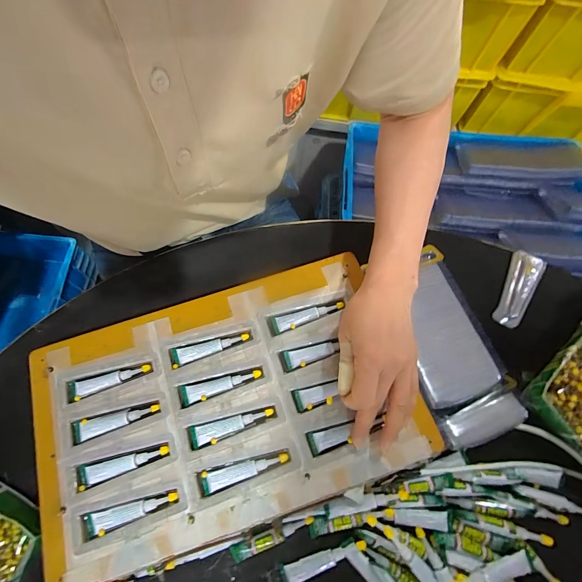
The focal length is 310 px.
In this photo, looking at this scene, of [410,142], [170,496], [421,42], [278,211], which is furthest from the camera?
[278,211]

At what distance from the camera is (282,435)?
0.310m

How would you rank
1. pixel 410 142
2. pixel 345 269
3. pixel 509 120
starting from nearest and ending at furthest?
pixel 410 142, pixel 345 269, pixel 509 120

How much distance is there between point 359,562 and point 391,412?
0.491 ft

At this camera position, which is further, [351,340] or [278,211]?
[278,211]

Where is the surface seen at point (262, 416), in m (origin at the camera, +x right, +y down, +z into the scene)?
(-0.031, 0.130, 0.319)

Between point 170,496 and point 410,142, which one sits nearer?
point 170,496

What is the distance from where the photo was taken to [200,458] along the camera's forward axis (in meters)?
0.296

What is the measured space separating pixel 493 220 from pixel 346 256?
45.2 centimetres

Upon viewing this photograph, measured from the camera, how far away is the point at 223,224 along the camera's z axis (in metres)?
0.410

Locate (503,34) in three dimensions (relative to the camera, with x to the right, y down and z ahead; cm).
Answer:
(37.0, -45.3, 58.1)

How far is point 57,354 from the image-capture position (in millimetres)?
314

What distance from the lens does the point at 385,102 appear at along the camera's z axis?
0.958 feet

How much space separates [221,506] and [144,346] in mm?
175

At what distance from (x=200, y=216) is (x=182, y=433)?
0.759ft

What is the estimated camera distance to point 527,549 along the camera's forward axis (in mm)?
323

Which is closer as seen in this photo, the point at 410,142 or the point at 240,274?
the point at 410,142

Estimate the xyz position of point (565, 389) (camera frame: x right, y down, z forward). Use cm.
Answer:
(29.4, 10.6, 36.6)

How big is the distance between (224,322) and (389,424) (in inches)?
7.63

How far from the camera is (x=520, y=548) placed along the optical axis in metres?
0.323

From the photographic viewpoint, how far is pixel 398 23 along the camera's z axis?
22.2 cm

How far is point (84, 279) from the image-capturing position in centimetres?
65.5

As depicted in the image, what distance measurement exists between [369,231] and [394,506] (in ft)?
1.023
